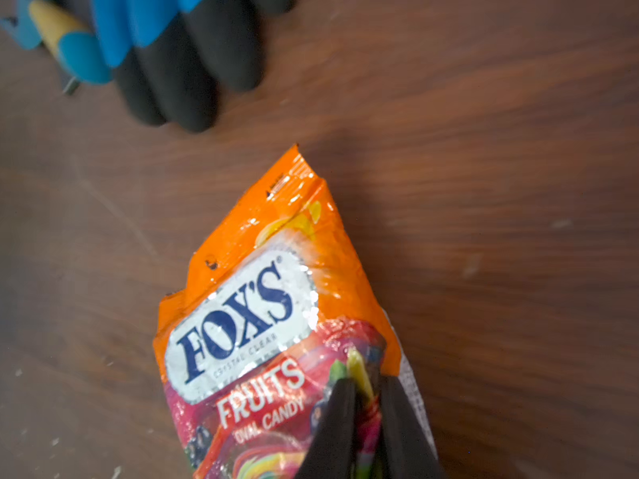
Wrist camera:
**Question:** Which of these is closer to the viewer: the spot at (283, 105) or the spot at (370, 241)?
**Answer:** The spot at (370, 241) sits closer.

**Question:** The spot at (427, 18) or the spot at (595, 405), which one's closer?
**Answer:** Closer: the spot at (595, 405)

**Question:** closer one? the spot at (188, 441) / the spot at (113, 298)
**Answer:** The spot at (188, 441) is nearer.

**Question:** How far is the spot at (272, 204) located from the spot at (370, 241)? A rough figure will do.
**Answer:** Estimated: 4 cm.

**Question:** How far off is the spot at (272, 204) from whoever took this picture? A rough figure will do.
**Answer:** I'd estimate 11 cm.

